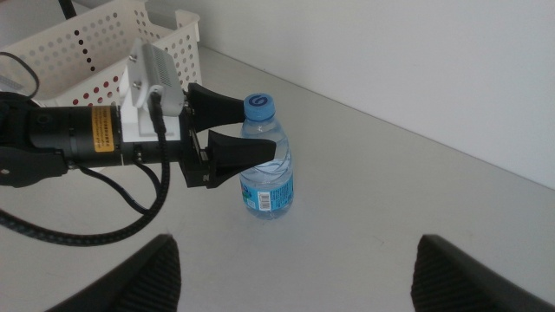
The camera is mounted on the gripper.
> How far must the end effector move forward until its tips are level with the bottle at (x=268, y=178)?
It's 12.0 in.
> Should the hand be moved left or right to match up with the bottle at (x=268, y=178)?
The bottle at (x=268, y=178)? left.
